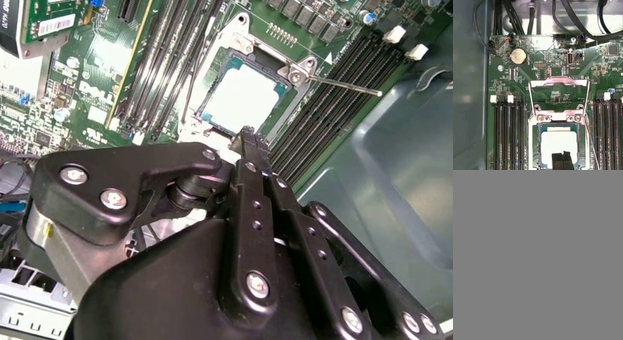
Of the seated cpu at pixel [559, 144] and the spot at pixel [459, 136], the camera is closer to the spot at pixel [459, 136].
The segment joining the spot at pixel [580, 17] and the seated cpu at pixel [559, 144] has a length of 17.2 cm.
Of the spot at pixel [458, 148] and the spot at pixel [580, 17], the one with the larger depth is the spot at pixel [580, 17].
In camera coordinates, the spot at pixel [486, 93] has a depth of 23.8 cm.
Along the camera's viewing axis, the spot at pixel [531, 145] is 22.8 cm out.
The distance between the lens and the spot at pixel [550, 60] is 23.8 cm.
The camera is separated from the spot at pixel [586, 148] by 22.2 cm.
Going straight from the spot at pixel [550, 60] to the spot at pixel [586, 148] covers 11.9 cm.
